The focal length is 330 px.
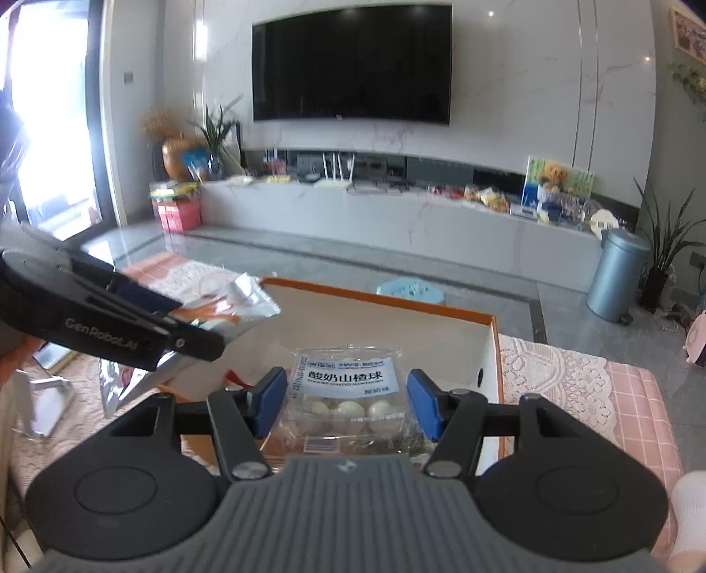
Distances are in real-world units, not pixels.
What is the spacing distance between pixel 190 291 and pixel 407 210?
121.4cm

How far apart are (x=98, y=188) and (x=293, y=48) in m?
1.905

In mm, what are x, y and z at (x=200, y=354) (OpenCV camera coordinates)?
(-79, 30, 161)

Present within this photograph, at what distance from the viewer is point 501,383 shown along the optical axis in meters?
0.273

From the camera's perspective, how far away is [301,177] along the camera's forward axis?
6.117ft

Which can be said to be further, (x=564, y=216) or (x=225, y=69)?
(x=225, y=69)

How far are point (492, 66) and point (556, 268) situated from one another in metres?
1.062

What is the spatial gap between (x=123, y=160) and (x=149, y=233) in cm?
74.3

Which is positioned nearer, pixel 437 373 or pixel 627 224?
pixel 437 373

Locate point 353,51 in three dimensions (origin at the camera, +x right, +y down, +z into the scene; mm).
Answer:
(18, -1281, 1366)

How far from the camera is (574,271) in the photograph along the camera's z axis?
1.353m

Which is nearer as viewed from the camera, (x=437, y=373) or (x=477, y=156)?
(x=437, y=373)

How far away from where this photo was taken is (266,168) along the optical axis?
2056 millimetres

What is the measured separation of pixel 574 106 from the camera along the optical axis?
1.153 meters

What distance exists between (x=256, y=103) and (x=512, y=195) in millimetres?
1595

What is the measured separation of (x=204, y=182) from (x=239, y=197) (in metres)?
0.339

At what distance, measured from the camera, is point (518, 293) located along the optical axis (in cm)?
138.0

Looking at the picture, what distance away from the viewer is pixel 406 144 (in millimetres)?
1639

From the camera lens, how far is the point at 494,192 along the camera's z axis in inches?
60.80

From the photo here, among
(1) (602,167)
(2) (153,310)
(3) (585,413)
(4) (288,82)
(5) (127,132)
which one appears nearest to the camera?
(2) (153,310)

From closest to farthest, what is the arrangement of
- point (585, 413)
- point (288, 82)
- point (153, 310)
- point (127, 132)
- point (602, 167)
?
point (153, 310) → point (585, 413) → point (602, 167) → point (288, 82) → point (127, 132)

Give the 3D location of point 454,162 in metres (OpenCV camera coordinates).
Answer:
(0.561, -0.722, 1.603)

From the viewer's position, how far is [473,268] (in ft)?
5.178
